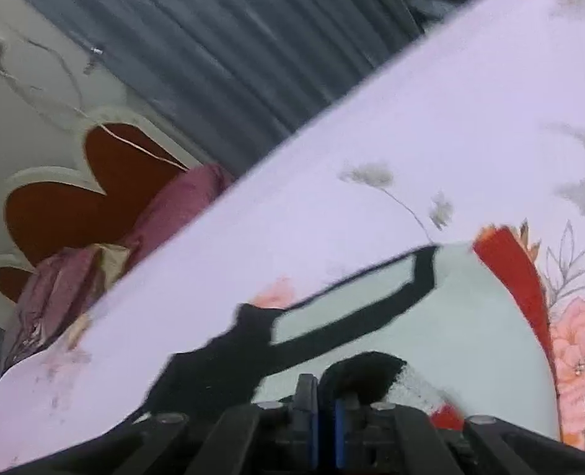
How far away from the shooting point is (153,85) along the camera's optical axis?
1527mm

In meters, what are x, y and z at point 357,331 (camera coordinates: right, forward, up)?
(0.038, 0.266, -0.055)

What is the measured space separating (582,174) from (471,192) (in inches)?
2.84

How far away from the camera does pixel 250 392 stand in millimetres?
303

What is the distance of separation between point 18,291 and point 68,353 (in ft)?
6.250

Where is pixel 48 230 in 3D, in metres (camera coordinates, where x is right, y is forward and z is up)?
(-1.139, 1.952, 0.054)

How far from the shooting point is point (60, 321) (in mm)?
1423

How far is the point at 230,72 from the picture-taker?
58.50 inches

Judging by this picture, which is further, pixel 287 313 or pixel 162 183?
pixel 162 183

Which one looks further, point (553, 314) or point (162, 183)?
point (162, 183)

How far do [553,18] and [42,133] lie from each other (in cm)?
189.1

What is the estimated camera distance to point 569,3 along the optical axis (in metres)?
0.295

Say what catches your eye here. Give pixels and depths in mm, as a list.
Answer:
- red headboard (87,188): 1821 mm

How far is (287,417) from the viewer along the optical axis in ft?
0.349

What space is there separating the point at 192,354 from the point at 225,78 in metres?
1.289

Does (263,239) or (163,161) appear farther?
(163,161)

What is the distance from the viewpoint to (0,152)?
174.2cm

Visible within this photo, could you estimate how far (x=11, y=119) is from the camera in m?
1.651
